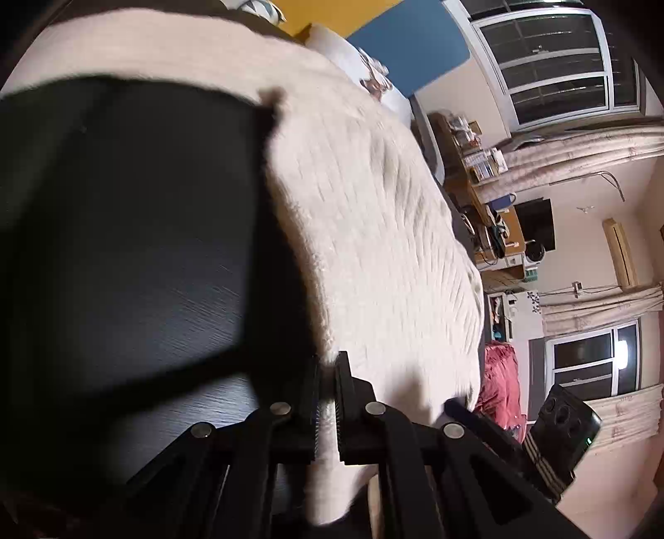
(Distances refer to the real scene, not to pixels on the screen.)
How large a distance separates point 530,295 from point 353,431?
3.099 metres

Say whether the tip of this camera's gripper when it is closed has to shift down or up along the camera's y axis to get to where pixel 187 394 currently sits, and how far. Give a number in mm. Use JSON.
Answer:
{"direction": "down", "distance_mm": 23}

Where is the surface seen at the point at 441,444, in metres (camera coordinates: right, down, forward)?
(0.034, 0.047, 0.060)

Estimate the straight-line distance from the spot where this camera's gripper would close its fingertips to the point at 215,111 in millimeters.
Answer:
189

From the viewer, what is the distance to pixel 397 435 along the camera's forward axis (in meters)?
0.063

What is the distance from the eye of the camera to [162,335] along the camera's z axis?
11.2cm

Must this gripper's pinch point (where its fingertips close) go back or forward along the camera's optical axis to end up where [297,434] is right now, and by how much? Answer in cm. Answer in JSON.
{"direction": "back", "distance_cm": 6.1}

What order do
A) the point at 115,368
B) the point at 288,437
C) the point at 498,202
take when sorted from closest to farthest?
1. the point at 288,437
2. the point at 115,368
3. the point at 498,202

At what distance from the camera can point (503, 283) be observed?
8.095ft

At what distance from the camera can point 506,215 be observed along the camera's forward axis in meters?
1.824

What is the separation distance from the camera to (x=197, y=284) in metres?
0.130

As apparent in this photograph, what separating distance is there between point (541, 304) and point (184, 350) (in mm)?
3243

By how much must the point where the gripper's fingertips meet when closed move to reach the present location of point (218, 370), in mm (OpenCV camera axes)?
(-62, 12, 0)

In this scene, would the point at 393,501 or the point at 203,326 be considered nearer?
the point at 393,501

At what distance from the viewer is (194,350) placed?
123 mm

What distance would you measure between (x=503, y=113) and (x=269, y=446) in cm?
181.9

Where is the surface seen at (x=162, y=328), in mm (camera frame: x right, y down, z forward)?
(-87, 22, 113)

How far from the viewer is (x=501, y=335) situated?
7.489ft

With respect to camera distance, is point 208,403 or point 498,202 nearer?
point 208,403

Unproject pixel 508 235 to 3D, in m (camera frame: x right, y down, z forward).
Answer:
(1.438, -0.420, 1.629)

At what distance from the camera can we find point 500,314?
7.600 ft

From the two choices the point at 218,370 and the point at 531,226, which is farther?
the point at 531,226

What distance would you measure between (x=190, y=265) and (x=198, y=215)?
3.1 centimetres

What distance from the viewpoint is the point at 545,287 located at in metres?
2.154

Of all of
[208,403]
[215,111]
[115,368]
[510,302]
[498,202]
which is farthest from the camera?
[510,302]

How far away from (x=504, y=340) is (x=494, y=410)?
1.892m

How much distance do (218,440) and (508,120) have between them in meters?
1.901
